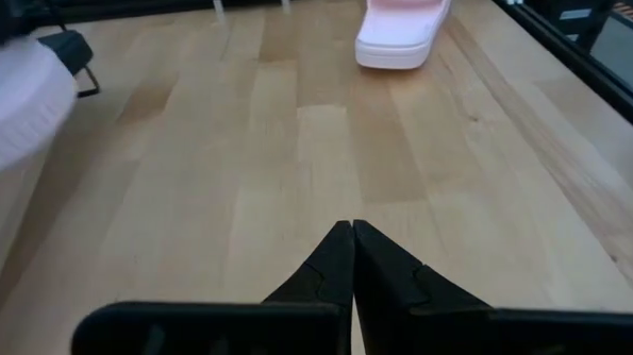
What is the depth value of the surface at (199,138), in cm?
~32.0 centimetres
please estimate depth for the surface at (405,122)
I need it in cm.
~31.2 centimetres
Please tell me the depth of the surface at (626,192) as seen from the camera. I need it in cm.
~23.7 centimetres
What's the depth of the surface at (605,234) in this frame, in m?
~0.216 metres
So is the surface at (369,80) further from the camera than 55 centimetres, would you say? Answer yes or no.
no
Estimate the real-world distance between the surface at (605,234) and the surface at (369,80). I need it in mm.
~241 millimetres
